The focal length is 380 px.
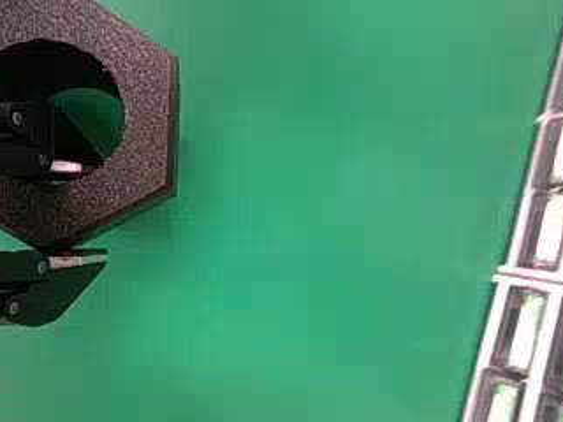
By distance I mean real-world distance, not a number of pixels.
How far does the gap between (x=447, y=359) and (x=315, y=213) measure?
182 mm

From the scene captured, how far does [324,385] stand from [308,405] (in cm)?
2.0

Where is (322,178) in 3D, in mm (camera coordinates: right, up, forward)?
(35, 28, 327)

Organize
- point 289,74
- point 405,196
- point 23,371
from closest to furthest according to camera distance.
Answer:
point 23,371, point 289,74, point 405,196

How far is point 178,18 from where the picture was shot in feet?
0.984

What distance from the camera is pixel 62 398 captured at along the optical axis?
259 mm

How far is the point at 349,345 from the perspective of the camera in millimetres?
322

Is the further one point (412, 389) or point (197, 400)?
point (412, 389)

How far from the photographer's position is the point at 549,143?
1.229 ft

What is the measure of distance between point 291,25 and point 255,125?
0.095 metres

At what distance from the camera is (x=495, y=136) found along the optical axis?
383mm

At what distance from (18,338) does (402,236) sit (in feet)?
1.027

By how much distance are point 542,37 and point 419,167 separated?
206mm

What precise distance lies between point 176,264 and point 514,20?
40.8 centimetres

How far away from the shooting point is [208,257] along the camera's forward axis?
29.4 cm

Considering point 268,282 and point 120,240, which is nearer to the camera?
point 120,240

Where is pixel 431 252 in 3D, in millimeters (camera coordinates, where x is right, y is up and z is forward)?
(137, -38, 353)

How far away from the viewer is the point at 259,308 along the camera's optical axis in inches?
11.89

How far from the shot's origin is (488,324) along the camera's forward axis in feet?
1.173

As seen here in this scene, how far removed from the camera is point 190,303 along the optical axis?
0.288 meters

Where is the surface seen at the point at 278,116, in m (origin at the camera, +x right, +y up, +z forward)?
(-0.003, 0.079, 0.319)

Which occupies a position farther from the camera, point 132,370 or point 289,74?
point 289,74

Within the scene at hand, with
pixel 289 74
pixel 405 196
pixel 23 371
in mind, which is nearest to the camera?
pixel 23 371
